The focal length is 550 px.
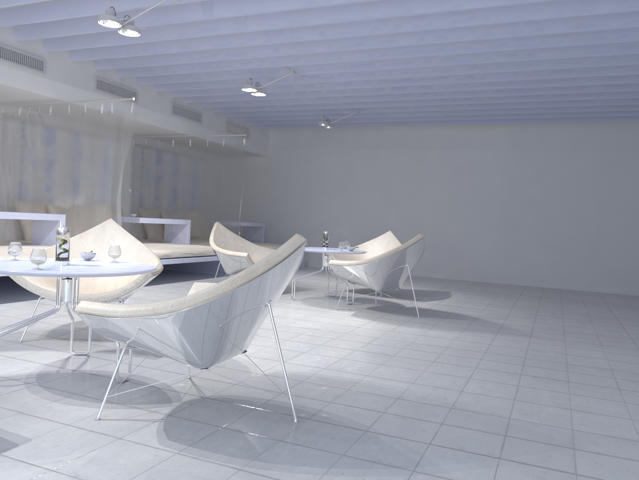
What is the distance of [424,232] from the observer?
366 inches

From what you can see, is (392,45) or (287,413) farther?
(392,45)

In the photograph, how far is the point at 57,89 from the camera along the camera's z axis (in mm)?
6015

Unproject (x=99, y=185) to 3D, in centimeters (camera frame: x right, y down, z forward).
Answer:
(-233, -58, 586)

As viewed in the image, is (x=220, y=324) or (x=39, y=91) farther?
(x=39, y=91)

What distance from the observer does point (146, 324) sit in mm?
1974

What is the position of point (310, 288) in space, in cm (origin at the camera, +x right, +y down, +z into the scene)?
(-11, 59, 679)

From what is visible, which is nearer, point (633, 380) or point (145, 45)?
point (633, 380)

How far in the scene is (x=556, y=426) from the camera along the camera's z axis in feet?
7.69

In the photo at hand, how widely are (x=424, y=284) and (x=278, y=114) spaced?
3.45 meters

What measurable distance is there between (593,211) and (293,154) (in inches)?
201

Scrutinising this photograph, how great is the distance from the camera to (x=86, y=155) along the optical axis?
19.3 feet

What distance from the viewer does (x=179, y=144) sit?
8111mm

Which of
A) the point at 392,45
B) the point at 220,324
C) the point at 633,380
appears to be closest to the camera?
the point at 220,324

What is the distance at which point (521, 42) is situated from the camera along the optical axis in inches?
195

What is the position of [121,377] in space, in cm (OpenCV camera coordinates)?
(-97, 67, 271)

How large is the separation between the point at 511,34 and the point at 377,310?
2.70 metres

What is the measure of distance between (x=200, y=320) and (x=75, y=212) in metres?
4.66

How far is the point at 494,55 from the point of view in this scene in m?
5.39

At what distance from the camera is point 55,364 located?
114 inches

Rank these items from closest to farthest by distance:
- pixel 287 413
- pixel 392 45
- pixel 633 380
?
pixel 287 413
pixel 633 380
pixel 392 45

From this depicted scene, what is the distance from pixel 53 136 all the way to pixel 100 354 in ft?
12.5

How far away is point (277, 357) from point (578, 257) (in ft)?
21.7
